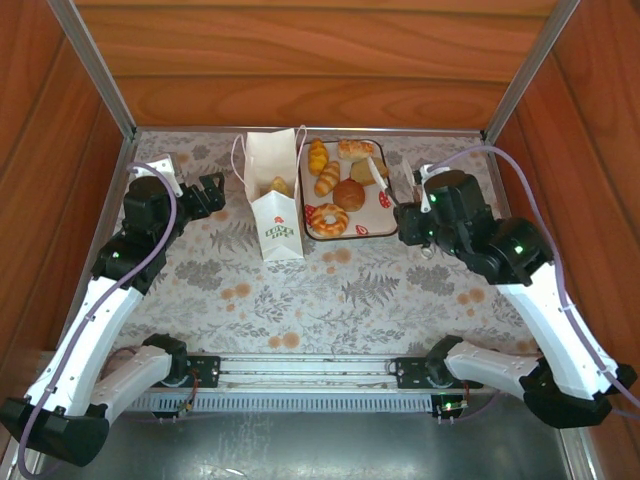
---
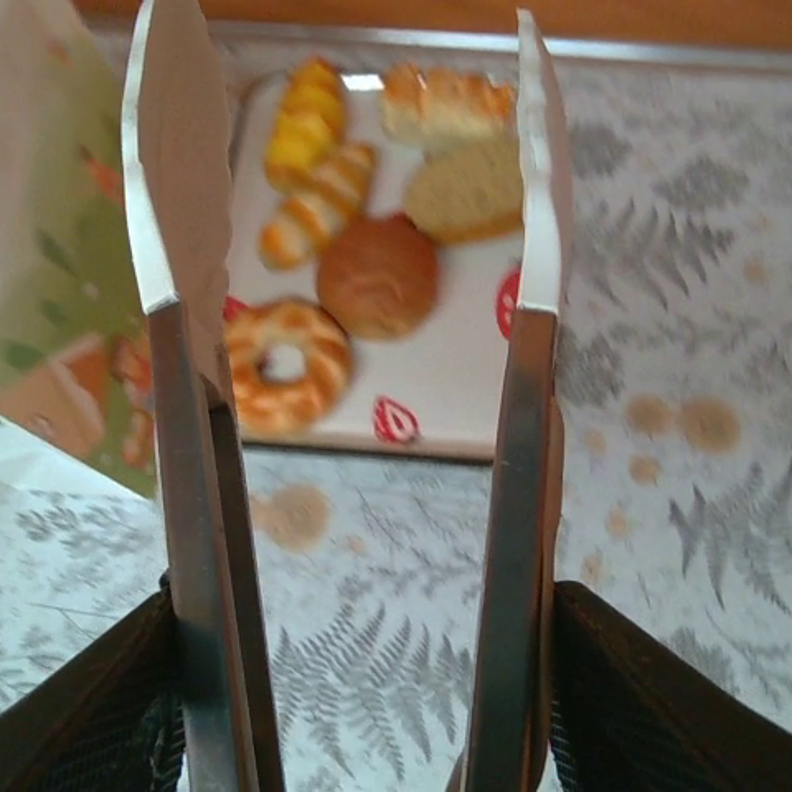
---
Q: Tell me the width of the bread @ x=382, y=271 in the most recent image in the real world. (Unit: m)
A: 0.091
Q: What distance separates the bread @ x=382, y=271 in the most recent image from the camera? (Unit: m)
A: 0.448
